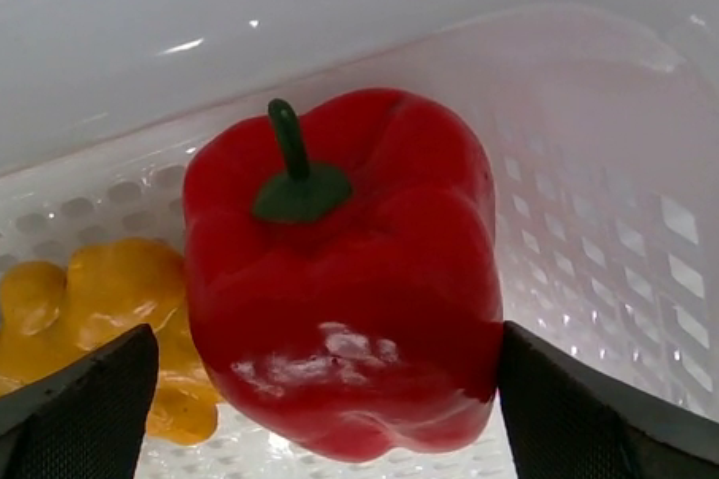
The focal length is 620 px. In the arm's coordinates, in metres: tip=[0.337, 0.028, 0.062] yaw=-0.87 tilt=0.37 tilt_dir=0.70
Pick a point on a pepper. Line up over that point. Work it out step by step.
Pepper: pixel (342, 275)
Spot straight below the gripper: (323, 336)
Error right in the picture ≈ 0.004 m
Error up in the picture ≈ 0.029 m
Picture right, in the arm's axes = (cos(yaw), sin(yaw)) = (cos(-0.87), sin(-0.87)) = (0.645, -0.764)
Picture up, in the arm's axes = (-sin(yaw), cos(yaw)) = (0.764, 0.645)
Move = error right · picture right + error up · picture up = 0.004 · (0.645, -0.764) + 0.029 · (0.764, 0.645) = (0.025, 0.016) m
New position = tip + move = (0.337, 0.028) + (0.025, 0.016) = (0.362, 0.044) m
Length of the move = √(0.025² + 0.016²) = 0.030 m
Already lined up (within 0.02 m)? 0.030 ≥ 0.02, so no
